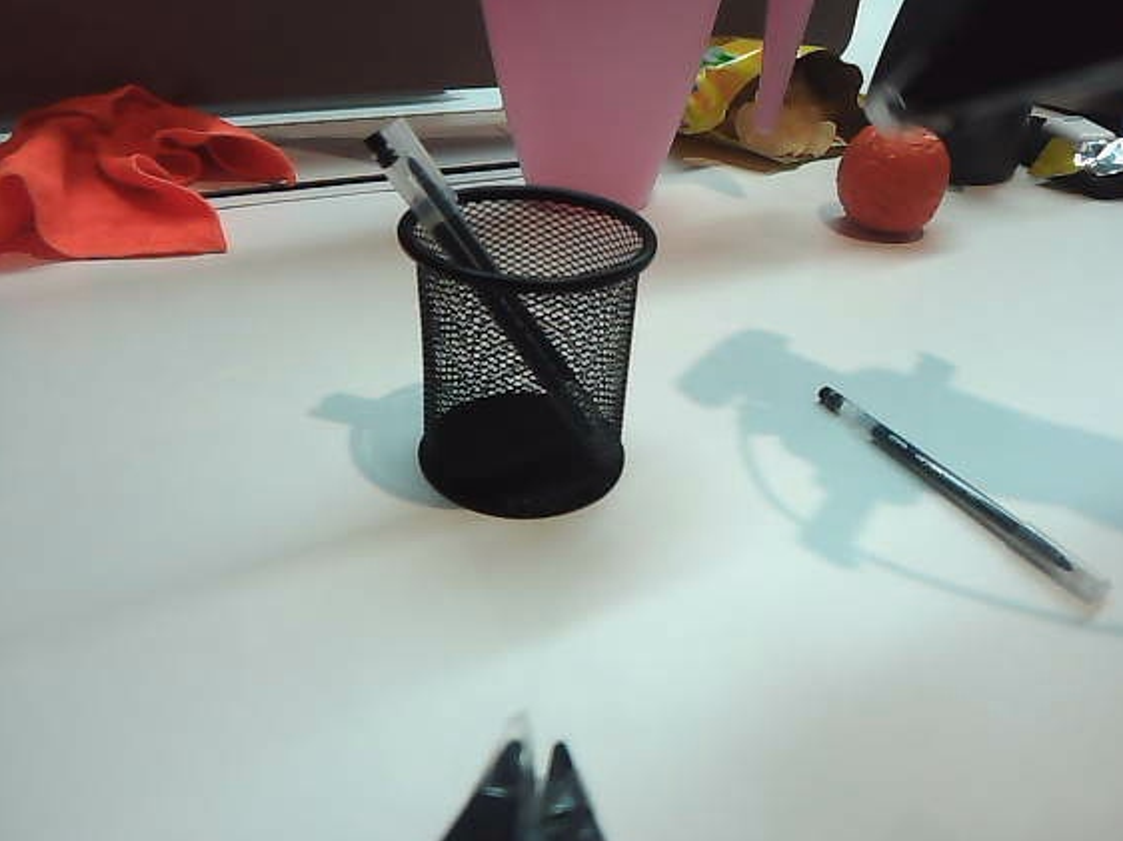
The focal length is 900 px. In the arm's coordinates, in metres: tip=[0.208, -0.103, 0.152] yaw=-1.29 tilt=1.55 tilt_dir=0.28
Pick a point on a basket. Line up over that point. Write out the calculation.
Basket: at (530, 354)
Where the gripper would land: below the picture
Error right in the picture ≈ -0.022 m
Error up in the picture ≈ 0.211 m
Picture right, in the arm's axes = (cos(yaw), sin(yaw)) = (cos(-1.29), sin(-1.29)) = (0.277, -0.961)
Picture up, in the arm's axes = (-sin(yaw), cos(yaw)) = (0.961, 0.277)
Move = error right × picture right + error up × picture up = -0.022 × (0.277, -0.961) + 0.211 × (0.961, 0.277) = (0.197, 0.080) m
Goal = tip + move = (0.208, -0.103) + (0.197, 0.080) = (0.405, -0.023) m
Distance to move = √(0.197² + 0.080²) = 0.213 m
Lined up before moving (within 0.02 m)? 0.213 ≥ 0.02, so no
